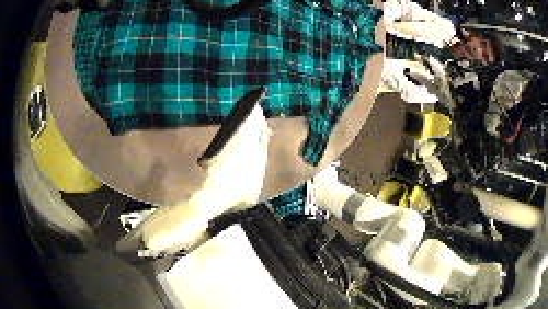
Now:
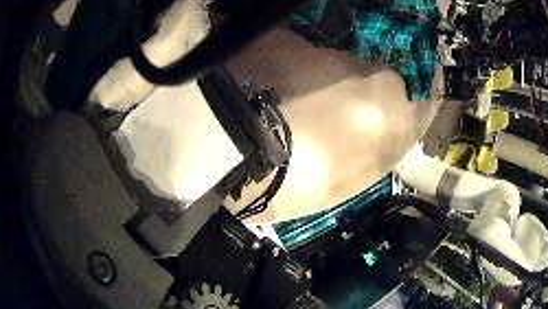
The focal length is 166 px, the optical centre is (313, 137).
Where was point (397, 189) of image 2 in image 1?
[311, 211]
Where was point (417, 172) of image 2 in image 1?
[327, 195]
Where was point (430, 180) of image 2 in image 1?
[337, 203]
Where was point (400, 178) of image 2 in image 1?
[313, 200]
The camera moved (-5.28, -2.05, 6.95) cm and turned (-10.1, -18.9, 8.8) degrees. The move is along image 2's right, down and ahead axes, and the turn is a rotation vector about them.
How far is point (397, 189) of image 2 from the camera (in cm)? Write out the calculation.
Match in image 1: (311, 211)
Lens distortion: too large to triangulate
Depth ≈ 43.9 cm
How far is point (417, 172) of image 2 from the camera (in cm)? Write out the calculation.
Match in image 1: (327, 195)
Lens distortion: too large to triangulate
Depth ≈ 36.8 cm
